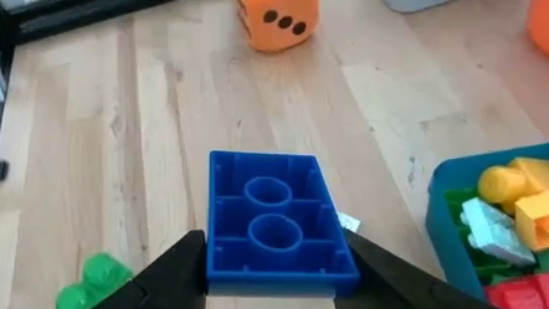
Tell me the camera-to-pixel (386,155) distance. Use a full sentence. Pixel (386,155) appears at a camera distance of 15.5 inches.
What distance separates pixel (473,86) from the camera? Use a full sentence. Pixel (473,86) lies at roughly 17.0 inches from the camera.
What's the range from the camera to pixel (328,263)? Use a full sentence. Along the camera's viewing axis, pixel (328,263) is 3.7 inches out.
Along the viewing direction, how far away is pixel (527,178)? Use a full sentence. Measured from the camera, pixel (527,178) is 11.9 inches away.
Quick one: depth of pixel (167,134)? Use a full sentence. From the lens, pixel (167,134) is about 17.1 inches away.
